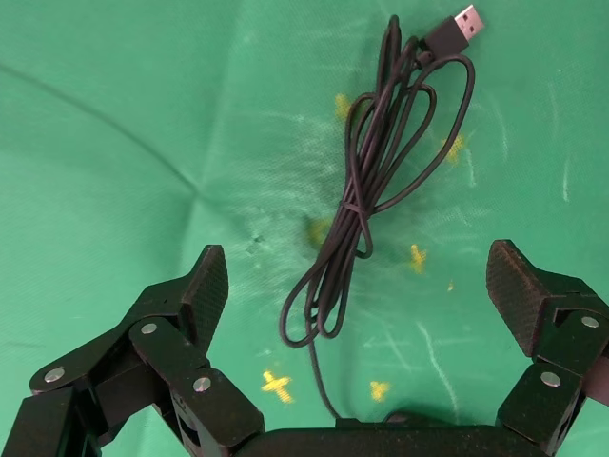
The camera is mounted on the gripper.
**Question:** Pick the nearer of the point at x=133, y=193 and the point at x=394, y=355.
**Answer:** the point at x=133, y=193

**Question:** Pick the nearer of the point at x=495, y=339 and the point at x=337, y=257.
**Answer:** the point at x=337, y=257

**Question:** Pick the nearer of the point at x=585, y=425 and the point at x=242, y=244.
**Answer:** the point at x=242, y=244

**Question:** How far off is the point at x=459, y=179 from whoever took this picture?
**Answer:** 20.8 cm

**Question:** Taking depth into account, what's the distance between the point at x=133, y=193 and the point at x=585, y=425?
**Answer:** 30.5 cm

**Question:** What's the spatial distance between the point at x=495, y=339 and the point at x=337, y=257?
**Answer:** 11.4 cm

